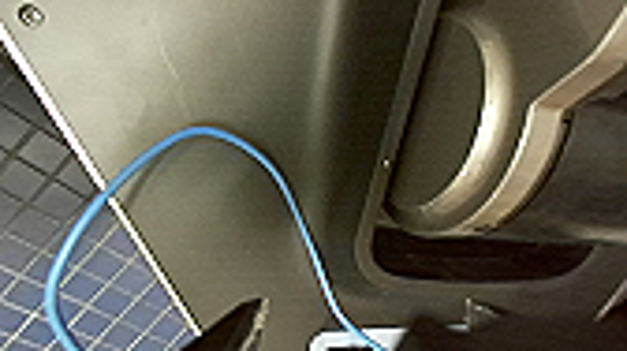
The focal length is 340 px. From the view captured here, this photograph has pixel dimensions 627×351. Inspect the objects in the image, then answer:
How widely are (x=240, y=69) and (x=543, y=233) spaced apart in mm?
178

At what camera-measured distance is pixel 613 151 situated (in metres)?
0.14

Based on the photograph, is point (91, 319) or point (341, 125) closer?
point (341, 125)

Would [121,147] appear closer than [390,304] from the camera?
Yes

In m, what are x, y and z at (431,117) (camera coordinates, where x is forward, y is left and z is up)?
(0.168, -0.061, 0.034)

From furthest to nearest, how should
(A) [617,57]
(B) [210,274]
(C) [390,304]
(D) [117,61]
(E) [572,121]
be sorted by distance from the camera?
1. (C) [390,304]
2. (B) [210,274]
3. (D) [117,61]
4. (E) [572,121]
5. (A) [617,57]

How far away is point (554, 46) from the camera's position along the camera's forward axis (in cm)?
11.8

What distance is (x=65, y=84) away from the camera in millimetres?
161

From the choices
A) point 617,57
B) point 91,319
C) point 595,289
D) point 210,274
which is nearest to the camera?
point 617,57

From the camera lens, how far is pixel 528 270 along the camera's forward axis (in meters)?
0.26

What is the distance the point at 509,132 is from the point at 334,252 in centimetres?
12.3

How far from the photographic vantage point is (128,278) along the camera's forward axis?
1.740 ft

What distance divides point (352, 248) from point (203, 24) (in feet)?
0.49

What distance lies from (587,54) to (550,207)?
0.07 m

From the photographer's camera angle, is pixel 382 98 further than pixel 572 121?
Yes

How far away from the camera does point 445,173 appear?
0.508 ft

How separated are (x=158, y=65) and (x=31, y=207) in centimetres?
43.1

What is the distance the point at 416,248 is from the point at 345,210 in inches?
3.34

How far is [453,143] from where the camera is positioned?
0.15 meters

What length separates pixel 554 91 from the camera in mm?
120

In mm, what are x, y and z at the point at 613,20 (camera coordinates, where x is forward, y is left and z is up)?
(102, -94, 50)

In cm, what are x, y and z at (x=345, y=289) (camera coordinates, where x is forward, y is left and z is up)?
(23.1, -2.5, -7.2)

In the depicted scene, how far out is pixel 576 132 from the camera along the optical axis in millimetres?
132
